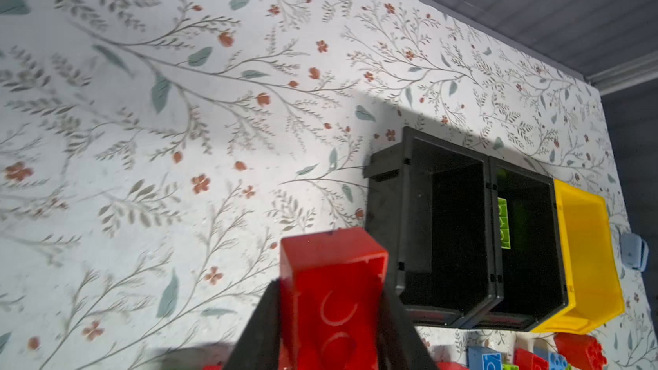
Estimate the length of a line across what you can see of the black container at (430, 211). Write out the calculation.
Physical span: about 19.1 cm
Edge pixels: (426, 133), (439, 325)
Span in the image = sqrt((439 - 426)^2 + (325 - 133)^2) = 192 px
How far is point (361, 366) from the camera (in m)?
0.082
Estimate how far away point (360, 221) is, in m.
0.307
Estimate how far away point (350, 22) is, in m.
0.371
